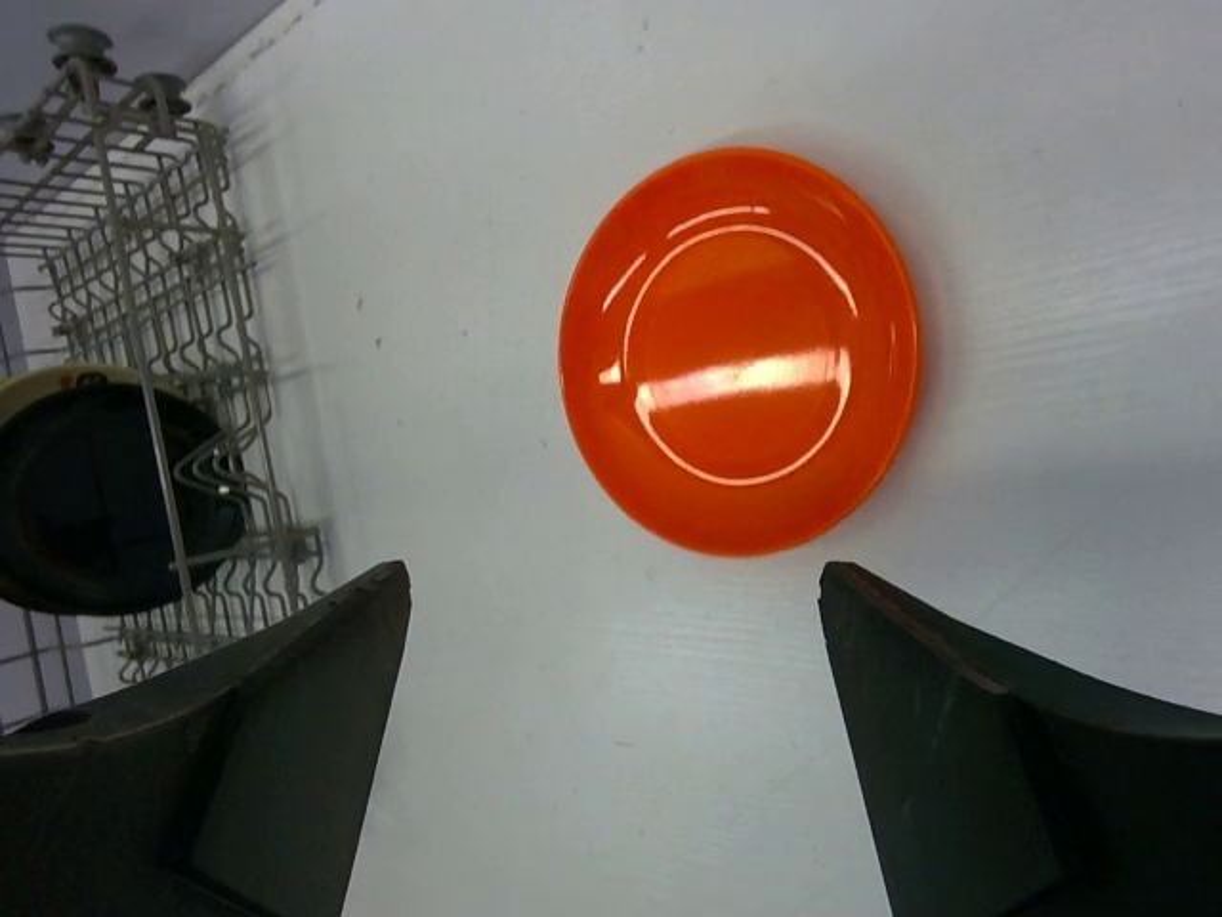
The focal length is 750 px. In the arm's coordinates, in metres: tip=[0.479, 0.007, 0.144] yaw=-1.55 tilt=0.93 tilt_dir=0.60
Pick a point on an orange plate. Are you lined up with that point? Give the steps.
Orange plate: at (739, 335)
Where the gripper would land if lowered straight down: (846, 496)
Offset right in the image ≈ -0.045 m
Offset up in the image ≈ 0.056 m
Image right, in the arm's axes = (cos(yaw), sin(yaw)) = (cos(-1.55), sin(-1.55)) = (0.021, -1.000)
Image up, in the arm's axes = (-sin(yaw), cos(yaw)) = (1.000, 0.021)
Move = offset right × image right + offset up × image up = -0.045 × (0.021, -1.000) + 0.056 × (1.000, 0.021) = (0.055, 0.046) m
Target = tip + move = (0.479, 0.007) + (0.055, 0.046) = (0.534, 0.053) m
Distance to move = √(0.055² + 0.046²) = 0.072 m
Lined up (within 0.02 m)? 0.072 ≥ 0.02, so no
